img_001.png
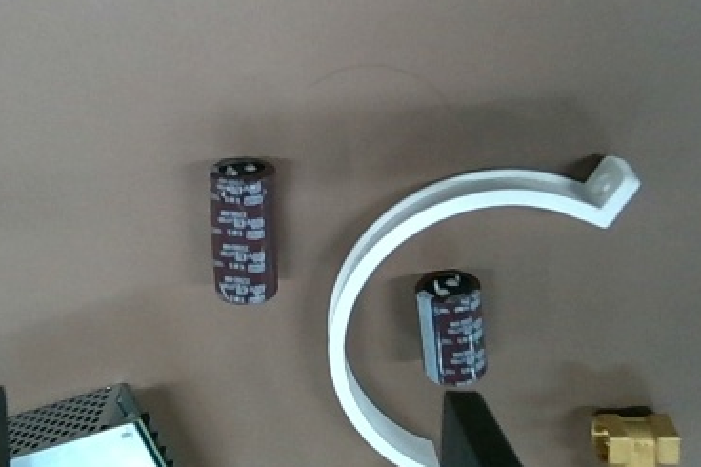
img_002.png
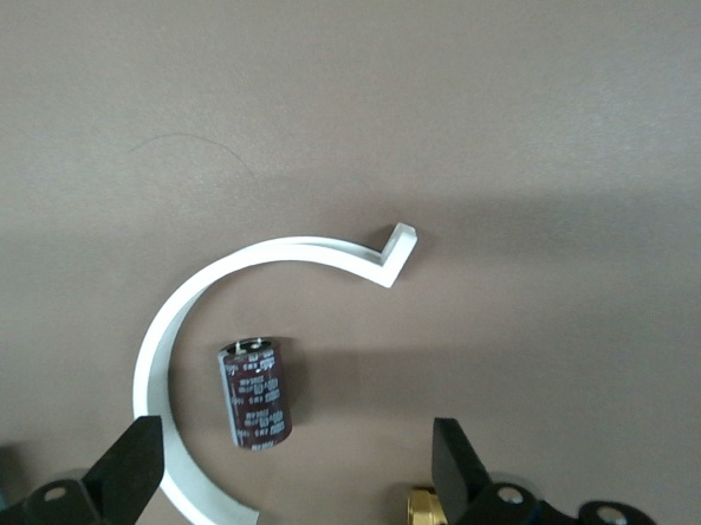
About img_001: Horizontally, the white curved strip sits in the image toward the right.
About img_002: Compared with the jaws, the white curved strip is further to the left in the image.
